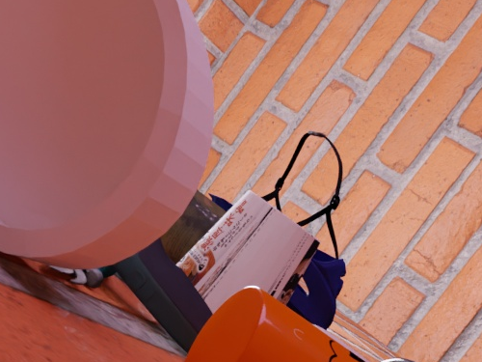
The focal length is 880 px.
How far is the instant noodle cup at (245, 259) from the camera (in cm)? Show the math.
Endpoints: (296, 222), (209, 311)
Actual size: about 12.0 cm
Size in the image = sqrt((296 - 209)^2 + (311 - 222)^2) = 124 px
Depth = focal length * actual size / size in the image = 880 * 12.0 / 124 = 85.2 cm
